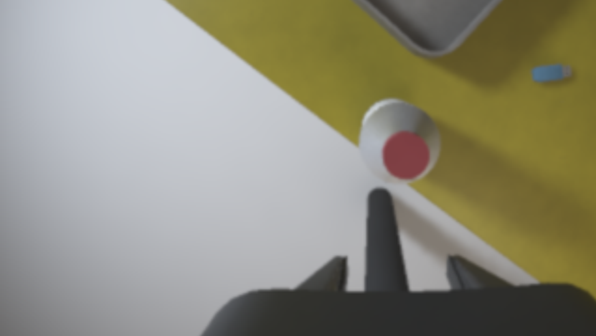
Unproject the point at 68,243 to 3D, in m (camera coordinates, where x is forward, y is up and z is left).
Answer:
(1.706, -0.377, 1.142)

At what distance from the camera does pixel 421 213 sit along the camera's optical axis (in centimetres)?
136.5

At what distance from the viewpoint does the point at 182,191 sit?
4.983 feet

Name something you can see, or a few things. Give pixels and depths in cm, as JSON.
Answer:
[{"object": "USB stick", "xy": [550, 73], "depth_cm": 35.7}, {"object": "bottle", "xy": [400, 146], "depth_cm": 23.8}]

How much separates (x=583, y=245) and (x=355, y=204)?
3.339ft

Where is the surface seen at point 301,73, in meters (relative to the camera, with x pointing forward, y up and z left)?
(0.416, 0.101, -0.003)

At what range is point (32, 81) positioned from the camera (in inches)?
62.08

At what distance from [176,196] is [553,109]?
55.24 inches

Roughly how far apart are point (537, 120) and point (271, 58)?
30.5cm

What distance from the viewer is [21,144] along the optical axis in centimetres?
165.9

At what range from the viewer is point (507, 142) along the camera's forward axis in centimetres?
38.9

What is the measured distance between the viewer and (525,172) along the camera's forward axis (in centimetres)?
39.2

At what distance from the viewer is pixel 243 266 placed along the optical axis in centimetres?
153.5

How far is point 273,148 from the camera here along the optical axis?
1.414 meters
